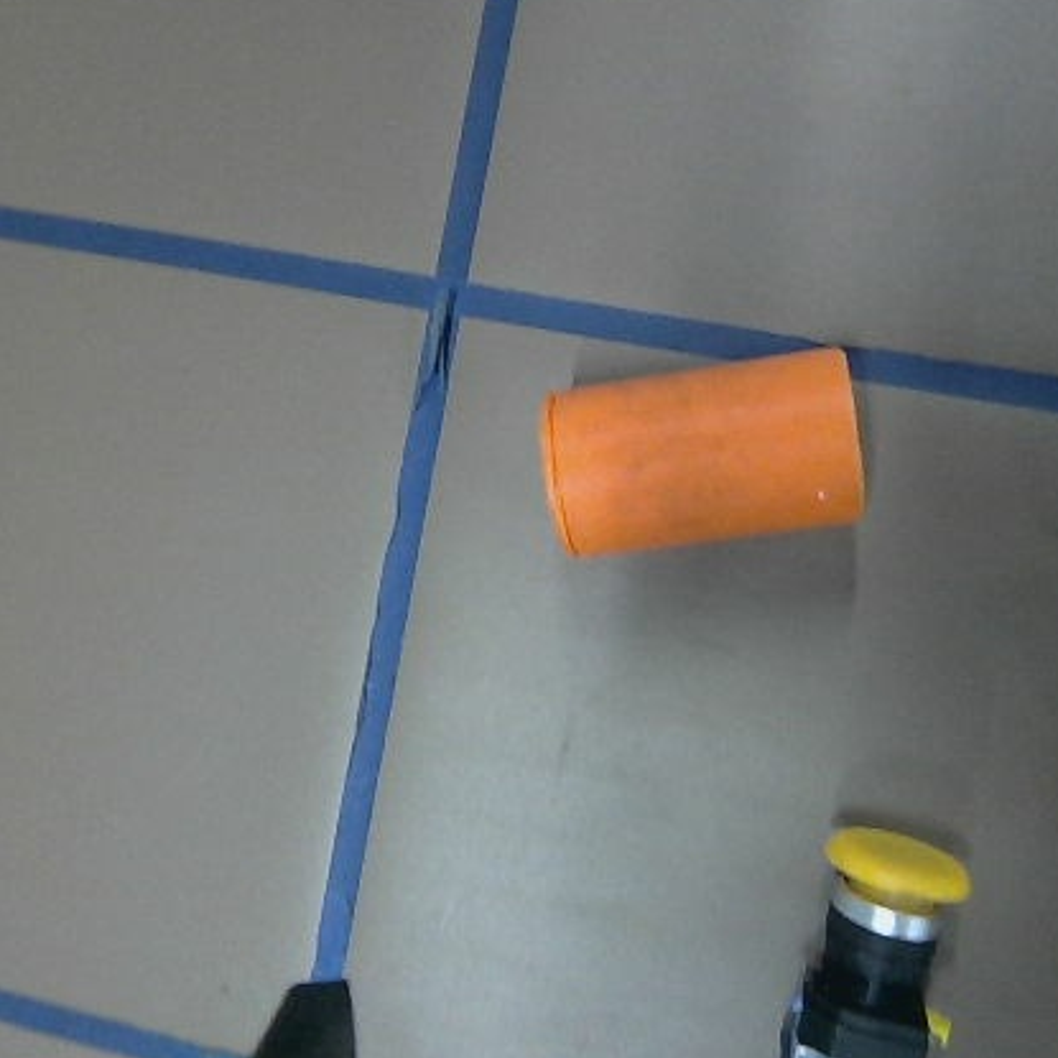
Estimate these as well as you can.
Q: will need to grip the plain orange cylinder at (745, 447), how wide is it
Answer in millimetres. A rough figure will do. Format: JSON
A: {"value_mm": 44}
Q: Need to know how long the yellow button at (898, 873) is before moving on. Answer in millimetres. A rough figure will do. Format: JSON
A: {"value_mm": 38}
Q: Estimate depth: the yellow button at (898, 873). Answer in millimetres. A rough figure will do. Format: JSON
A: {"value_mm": 303}
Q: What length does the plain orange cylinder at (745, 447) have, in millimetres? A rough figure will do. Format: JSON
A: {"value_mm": 79}
